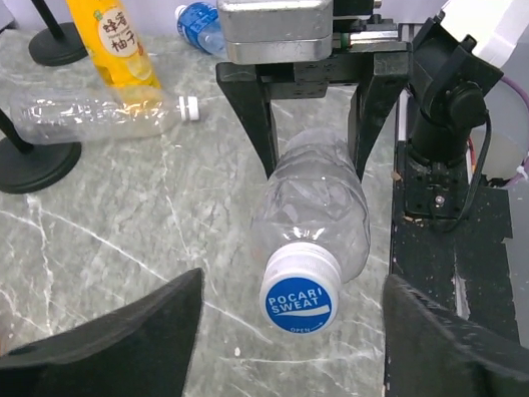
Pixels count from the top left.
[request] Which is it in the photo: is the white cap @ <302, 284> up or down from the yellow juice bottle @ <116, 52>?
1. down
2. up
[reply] 1. down
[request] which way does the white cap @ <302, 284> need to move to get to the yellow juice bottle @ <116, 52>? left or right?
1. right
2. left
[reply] 2. left
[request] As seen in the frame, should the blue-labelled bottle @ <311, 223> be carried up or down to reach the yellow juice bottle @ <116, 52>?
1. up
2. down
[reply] 1. up
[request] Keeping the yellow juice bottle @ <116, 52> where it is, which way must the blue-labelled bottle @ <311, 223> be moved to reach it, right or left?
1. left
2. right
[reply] 1. left
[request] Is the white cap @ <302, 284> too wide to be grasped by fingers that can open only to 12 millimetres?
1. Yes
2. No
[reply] 1. Yes
